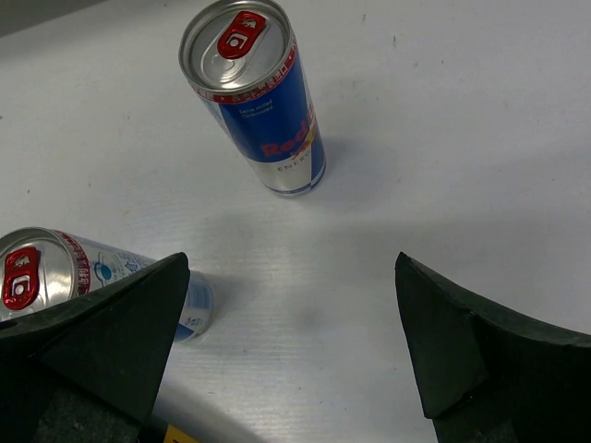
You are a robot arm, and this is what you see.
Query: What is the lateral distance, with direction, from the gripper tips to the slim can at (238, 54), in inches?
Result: left 0.9
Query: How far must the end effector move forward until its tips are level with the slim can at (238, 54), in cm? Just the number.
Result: 7.3
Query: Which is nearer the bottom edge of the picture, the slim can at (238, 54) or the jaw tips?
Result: the jaw tips
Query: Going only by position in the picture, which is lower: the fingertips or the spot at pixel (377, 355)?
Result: the spot at pixel (377, 355)
